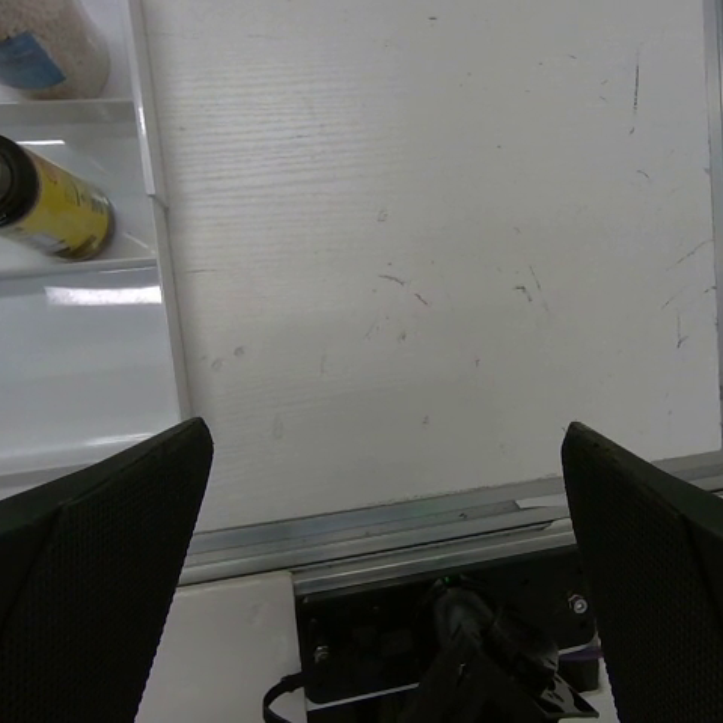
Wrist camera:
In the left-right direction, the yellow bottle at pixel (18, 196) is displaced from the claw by 14.1 centimeters to the left.
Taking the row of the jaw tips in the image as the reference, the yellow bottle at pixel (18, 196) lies above it.
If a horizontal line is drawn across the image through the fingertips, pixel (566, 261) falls above it.
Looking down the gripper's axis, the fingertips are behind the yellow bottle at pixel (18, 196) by 10.6 centimeters.
